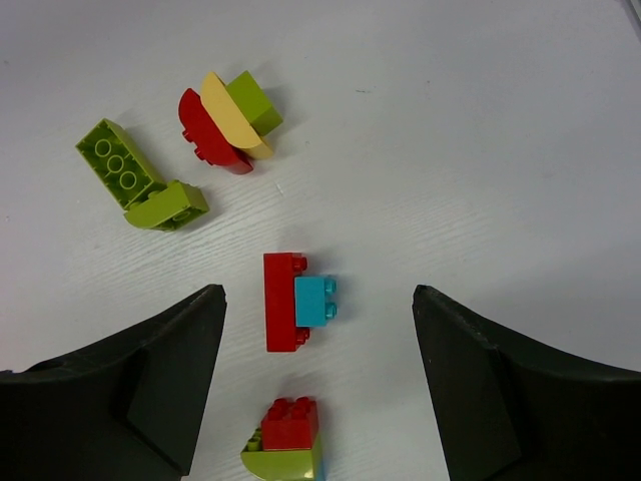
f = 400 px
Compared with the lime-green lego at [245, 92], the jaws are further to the right in the image.
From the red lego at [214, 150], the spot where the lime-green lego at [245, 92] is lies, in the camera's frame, 2.1 centimetres to the right, 3.8 centimetres up and 0.2 centimetres back.
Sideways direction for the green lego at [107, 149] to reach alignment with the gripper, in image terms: right.
